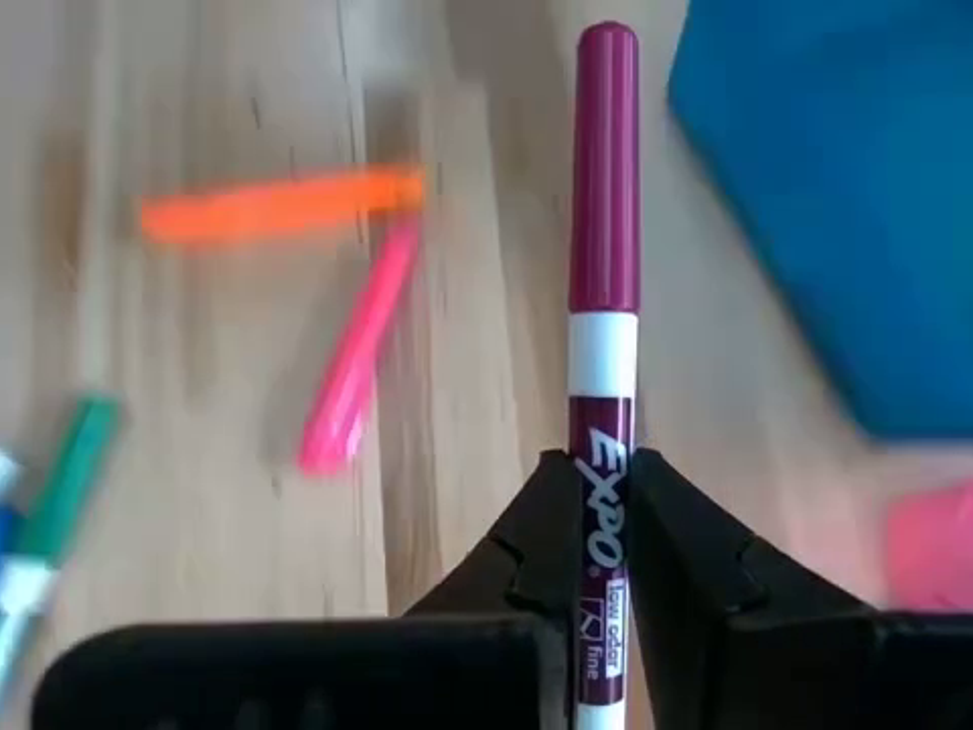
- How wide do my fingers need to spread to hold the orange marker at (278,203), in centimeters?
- 1.8 centimeters
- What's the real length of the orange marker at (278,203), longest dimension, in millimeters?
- 89 millimeters
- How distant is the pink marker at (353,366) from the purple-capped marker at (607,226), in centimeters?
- 12.4 centimeters
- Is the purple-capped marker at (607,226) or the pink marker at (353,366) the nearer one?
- The purple-capped marker
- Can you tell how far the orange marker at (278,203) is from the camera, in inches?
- 8.3 inches
